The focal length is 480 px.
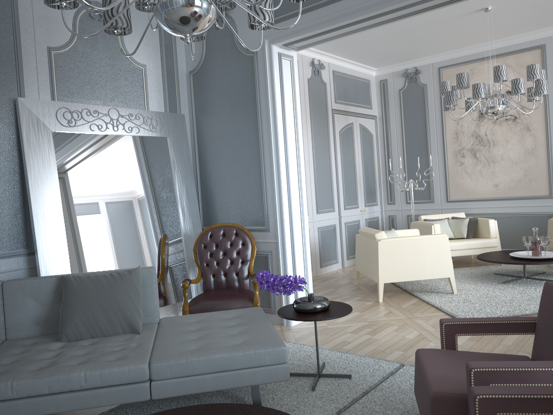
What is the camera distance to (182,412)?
72.0 inches

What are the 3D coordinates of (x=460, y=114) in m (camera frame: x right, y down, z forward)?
(2.45, -1.13, 6.37)

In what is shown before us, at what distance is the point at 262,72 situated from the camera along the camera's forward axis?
148 inches

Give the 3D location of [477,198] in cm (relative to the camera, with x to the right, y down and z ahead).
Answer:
(264, -1, 630)

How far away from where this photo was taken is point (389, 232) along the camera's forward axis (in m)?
4.92

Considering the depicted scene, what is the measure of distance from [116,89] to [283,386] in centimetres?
258

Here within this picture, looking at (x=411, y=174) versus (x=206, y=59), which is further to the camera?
(x=411, y=174)

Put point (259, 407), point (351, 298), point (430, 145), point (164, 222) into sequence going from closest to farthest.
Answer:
point (259, 407), point (164, 222), point (351, 298), point (430, 145)

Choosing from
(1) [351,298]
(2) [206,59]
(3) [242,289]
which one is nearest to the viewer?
(3) [242,289]

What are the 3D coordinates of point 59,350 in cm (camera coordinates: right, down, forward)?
(-103, 72, 227)

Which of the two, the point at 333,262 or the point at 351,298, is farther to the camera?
the point at 333,262

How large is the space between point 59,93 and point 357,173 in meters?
4.20

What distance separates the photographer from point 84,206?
3.40 meters

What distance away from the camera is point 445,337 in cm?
200

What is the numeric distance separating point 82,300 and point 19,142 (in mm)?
1364

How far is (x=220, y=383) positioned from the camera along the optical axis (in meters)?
2.07

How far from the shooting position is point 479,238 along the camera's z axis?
5.67 meters

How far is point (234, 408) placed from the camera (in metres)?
1.83

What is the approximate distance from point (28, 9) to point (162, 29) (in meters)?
1.12

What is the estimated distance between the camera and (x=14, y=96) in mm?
3185

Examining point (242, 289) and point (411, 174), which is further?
point (411, 174)

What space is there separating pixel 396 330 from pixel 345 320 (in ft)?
1.55

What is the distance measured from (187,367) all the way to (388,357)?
139cm
